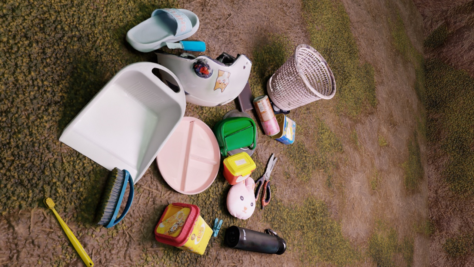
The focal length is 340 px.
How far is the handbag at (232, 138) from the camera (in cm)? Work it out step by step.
Edges: (212, 130), (256, 130)
True size across the line of sight ≈ 14.2 cm
Size in pixels = 256 − 212 = 44 px
Distance = focal length × true size ÷ size in pixels = 340 × 14.2 ÷ 44 = 109.7 cm
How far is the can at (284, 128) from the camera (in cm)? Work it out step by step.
Edges: (283, 114), (283, 143)
True size across the line of sight ≈ 11.4 cm
Size in pixels = 143 − 114 = 29 px
Distance = focal length × true size ÷ size in pixels = 340 × 11.4 ÷ 29 = 133.7 cm
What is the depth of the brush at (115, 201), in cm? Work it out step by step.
Edges: (126, 170), (106, 227)
True size across the line of sight ≈ 14.7 cm
Size in pixels = √((126 − 106)² + (227 − 170)²) = 60 px
Distance = focal length × true size ÷ size in pixels = 340 × 14.7 ÷ 60 = 83.3 cm
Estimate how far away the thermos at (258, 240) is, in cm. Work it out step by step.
Edges: (224, 236), (286, 243)
True size across the line of sight ≈ 20.8 cm
Size in pixels = √((286 − 224)² + (243 − 236)²) = 62 px
Distance = focal length × true size ÷ size in pixels = 340 × 20.8 ÷ 62 = 114.1 cm
